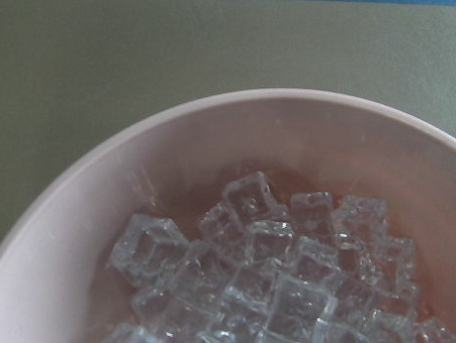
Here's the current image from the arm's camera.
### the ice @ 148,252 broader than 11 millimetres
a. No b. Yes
b

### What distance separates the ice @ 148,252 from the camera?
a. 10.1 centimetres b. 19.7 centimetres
b

